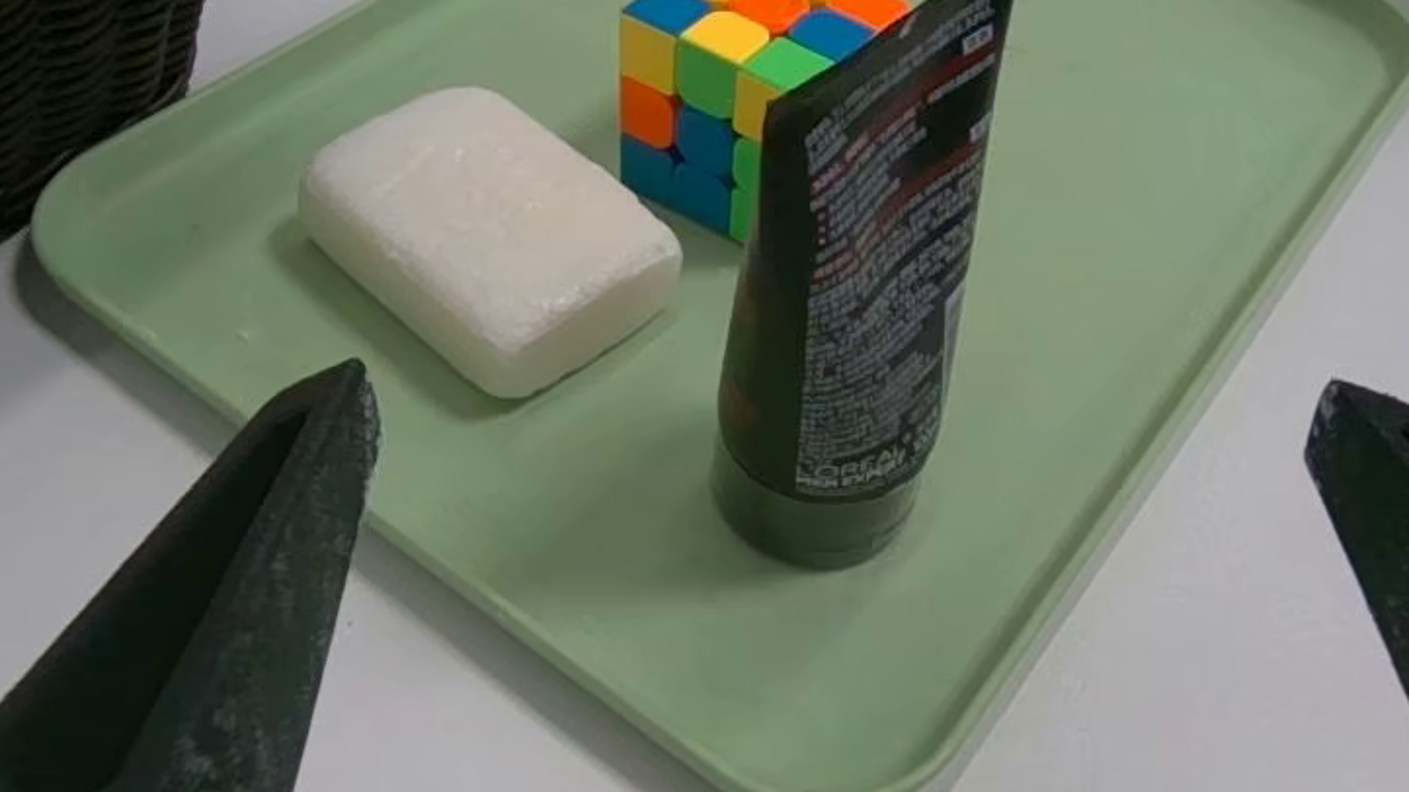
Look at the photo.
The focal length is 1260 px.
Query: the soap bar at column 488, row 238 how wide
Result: About 8.6 cm.
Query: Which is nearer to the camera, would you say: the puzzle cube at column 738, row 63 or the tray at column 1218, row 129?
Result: The puzzle cube.
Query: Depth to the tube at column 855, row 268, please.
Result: About 21.6 cm.
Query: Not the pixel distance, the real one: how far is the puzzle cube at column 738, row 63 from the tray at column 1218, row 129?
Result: About 18.1 cm.
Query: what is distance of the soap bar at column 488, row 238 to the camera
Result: About 30.0 cm.
